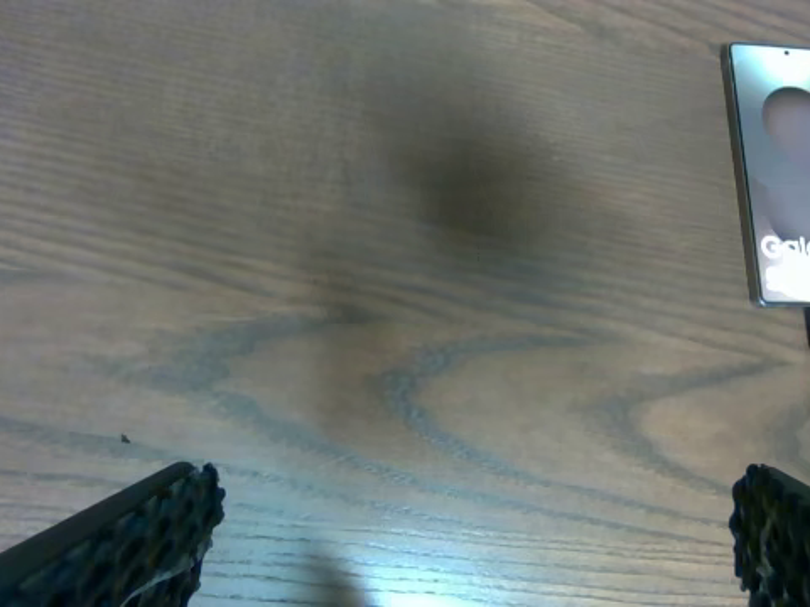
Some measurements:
- the phone at pixel <804, 208> sideways distance from gripper: Right: 185 mm.
- the phone at pixel <804, 208> axial distance ahead of gripper: 230 mm.
